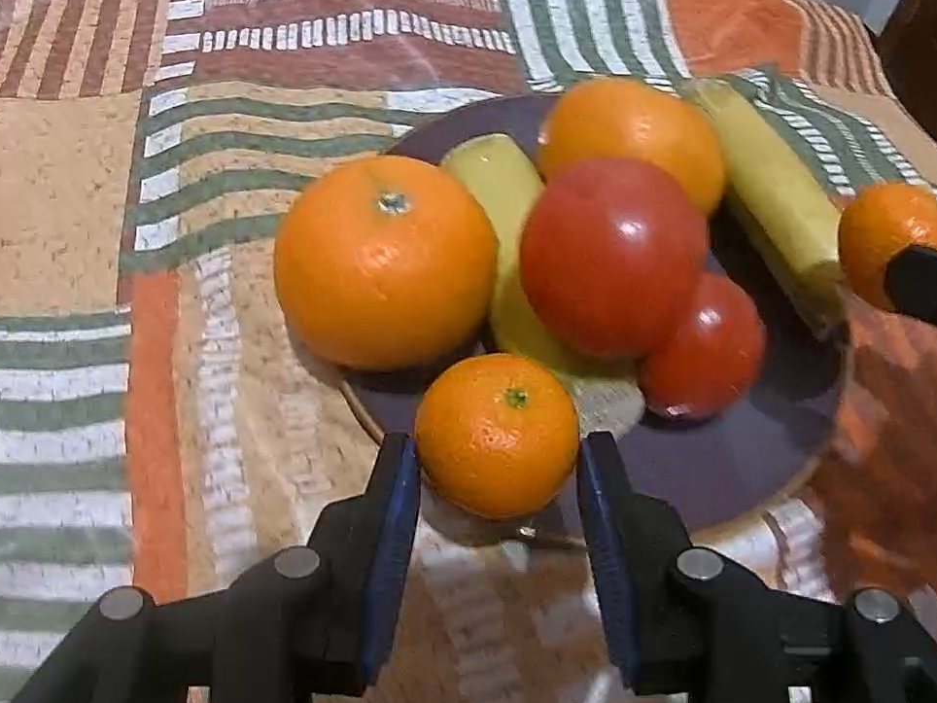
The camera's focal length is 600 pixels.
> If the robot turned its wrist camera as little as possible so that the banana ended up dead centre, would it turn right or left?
right
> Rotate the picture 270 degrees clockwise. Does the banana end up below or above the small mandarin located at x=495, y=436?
above
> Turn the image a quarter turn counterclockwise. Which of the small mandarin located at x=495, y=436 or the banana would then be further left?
the banana
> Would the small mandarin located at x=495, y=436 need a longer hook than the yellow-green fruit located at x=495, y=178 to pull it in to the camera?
no
